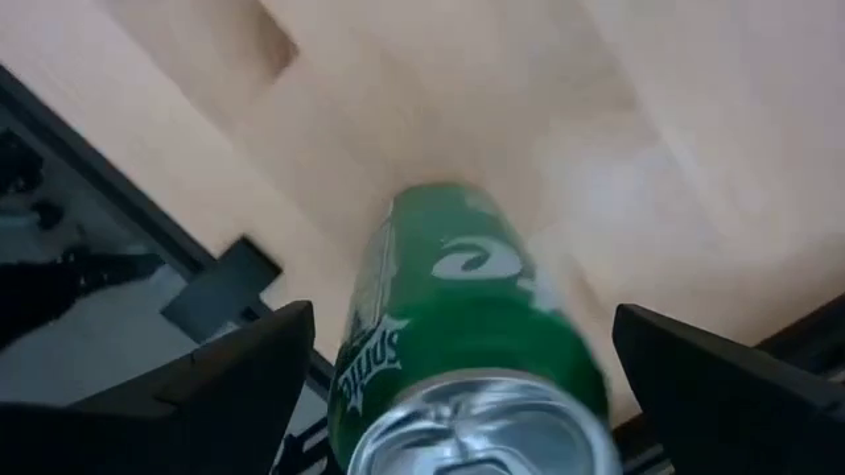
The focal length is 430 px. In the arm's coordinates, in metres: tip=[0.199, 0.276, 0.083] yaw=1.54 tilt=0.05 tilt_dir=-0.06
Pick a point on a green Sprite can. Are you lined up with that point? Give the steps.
Green Sprite can: at (462, 330)
Where the gripper would land: (463, 313)
Error right in the image ~ -0.002 m
Error up in the image ~ 0.012 m, after correcting for the viewing angle (in raw pixels, the point is below the landing spot)
Image right, in the arm's axes = (cos(yaw), sin(yaw)) = (cos(1.54), sin(1.54)) = (0.031, 1.000)
Image up, in the arm's axes = (-sin(yaw), cos(yaw)) = (-1.000, 0.031)
Move = error right * image right + error up * image up = -0.002 * (0.031, 1.000) + 0.012 * (-1.000, 0.031) = (-0.012, -0.002) m
Goal = tip + move = (0.199, 0.276) + (-0.012, -0.002) = (0.187, 0.274) m
Distance to move = sqrt((-0.012)**2 + (-0.002)**2) = 0.012 m
Lined up (within 0.02 m)? 0.012 < 0.02, so yes
